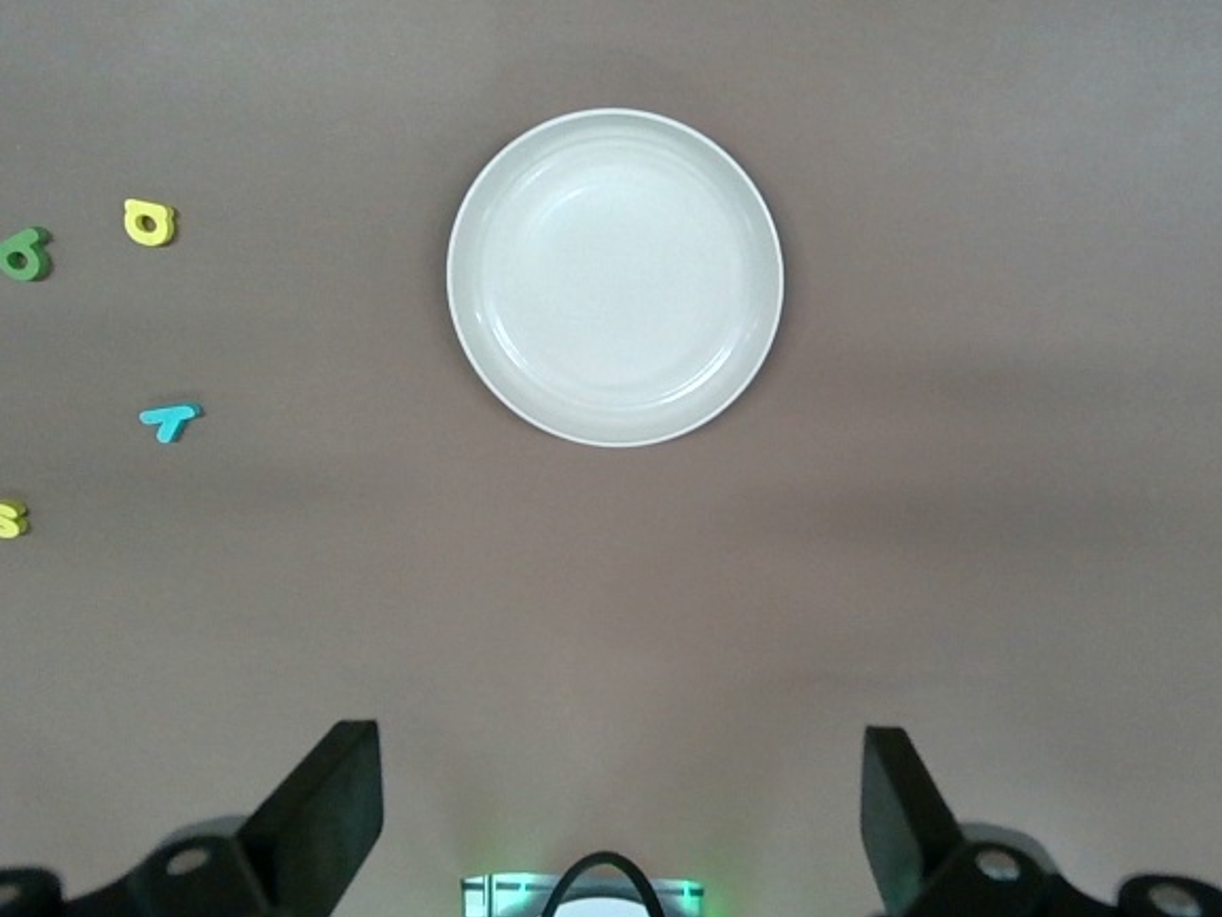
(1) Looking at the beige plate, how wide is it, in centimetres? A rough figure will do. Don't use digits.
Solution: Twenty centimetres.
